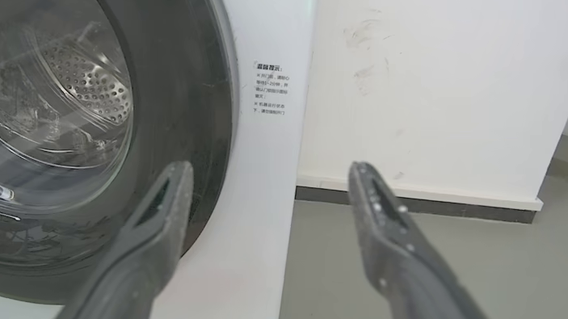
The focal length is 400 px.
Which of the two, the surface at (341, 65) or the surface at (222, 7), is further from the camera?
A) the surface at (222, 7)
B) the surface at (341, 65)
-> B) the surface at (341, 65)
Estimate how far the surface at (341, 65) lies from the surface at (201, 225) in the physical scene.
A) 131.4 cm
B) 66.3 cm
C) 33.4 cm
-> B) 66.3 cm
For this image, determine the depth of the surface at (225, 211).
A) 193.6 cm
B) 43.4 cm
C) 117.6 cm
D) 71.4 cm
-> B) 43.4 cm
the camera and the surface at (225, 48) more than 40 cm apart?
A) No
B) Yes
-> A) No
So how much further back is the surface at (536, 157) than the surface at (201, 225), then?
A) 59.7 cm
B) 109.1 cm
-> A) 59.7 cm
